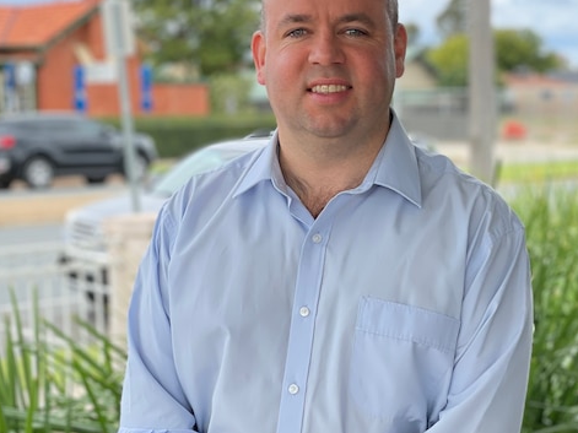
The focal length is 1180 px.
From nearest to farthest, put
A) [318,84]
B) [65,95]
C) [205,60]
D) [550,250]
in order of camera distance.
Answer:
[318,84] < [550,250] < [65,95] < [205,60]

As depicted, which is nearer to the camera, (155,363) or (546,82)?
(155,363)

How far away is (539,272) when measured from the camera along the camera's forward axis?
9.87ft

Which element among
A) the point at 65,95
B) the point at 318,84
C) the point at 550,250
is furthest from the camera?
the point at 65,95

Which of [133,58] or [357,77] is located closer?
[357,77]

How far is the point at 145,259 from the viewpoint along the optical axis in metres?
1.62

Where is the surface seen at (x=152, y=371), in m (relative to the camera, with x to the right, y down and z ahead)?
(-0.19, 0.21, 1.62)

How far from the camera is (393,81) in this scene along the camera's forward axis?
4.97 ft

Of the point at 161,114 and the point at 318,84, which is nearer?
the point at 318,84

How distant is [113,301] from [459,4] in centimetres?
545

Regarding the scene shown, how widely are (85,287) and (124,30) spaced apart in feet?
9.72

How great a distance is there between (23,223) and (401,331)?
43.4 feet

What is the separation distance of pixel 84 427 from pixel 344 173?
4.23 ft

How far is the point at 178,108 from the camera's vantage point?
3064cm

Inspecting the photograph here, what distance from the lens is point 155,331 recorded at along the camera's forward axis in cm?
161

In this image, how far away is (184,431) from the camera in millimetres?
1570

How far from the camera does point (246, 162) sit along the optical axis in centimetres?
164

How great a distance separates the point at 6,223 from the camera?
14221 millimetres

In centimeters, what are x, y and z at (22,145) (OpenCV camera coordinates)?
(-409, -109, 1832)

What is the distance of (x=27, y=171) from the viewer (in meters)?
18.5

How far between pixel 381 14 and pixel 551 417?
1.42 metres

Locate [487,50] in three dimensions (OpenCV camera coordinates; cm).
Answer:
(105, -87, 618)

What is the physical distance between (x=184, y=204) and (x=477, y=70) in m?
4.83
